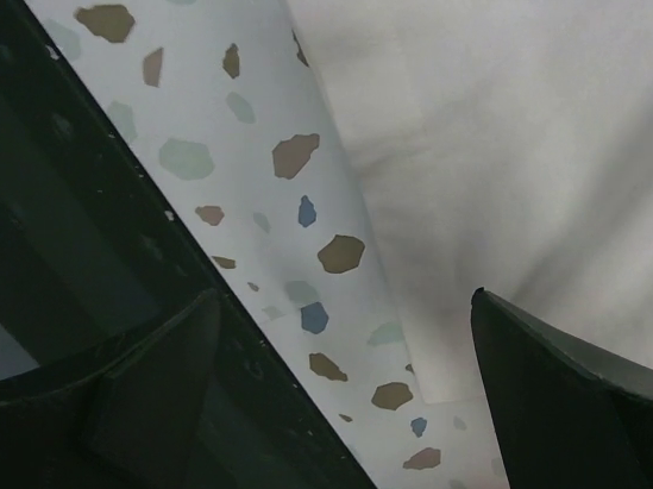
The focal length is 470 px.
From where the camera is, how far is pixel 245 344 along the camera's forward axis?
20.2 cm

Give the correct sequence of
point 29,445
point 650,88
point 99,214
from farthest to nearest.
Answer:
point 99,214
point 650,88
point 29,445

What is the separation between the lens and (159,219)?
18.3 cm

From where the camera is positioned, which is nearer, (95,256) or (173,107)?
(173,107)

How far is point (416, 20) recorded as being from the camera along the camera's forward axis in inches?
5.30

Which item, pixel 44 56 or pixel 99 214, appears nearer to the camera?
pixel 44 56

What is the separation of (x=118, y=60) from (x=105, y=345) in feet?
0.345

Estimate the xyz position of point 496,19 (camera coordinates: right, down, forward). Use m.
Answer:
(0.048, -0.064, 0.130)

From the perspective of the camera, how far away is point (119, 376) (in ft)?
0.281

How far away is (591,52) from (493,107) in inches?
1.18

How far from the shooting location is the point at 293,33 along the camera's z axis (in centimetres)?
14.4

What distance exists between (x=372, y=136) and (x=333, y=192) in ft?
0.080

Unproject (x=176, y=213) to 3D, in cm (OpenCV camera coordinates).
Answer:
(-5.7, -1.2, 18.2)

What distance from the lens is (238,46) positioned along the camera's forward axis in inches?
5.88

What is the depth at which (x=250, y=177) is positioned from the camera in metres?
0.169

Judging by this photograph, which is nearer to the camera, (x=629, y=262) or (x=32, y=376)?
(x=32, y=376)

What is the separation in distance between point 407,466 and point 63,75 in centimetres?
21.6

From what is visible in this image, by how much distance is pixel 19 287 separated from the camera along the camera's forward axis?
0.209m

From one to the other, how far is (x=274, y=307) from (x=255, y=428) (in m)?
0.070

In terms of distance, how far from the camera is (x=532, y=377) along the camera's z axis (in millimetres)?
98

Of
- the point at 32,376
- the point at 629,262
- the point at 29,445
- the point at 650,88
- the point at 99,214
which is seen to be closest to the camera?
the point at 29,445

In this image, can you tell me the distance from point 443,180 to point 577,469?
97 mm

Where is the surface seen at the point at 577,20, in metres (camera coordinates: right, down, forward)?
(0.070, -0.062, 0.126)
